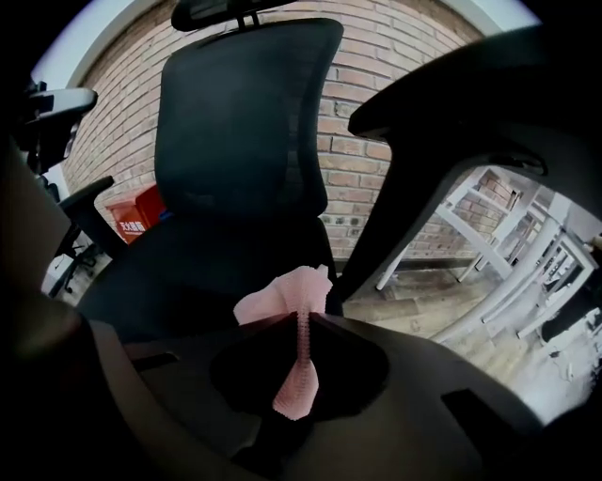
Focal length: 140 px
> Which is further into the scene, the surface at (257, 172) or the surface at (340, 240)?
The surface at (340, 240).
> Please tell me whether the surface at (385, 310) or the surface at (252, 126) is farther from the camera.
The surface at (385, 310).
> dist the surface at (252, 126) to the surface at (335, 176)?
~33.3 cm.
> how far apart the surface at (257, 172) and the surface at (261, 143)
~6.7 cm.
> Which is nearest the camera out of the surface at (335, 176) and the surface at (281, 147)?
The surface at (281, 147).
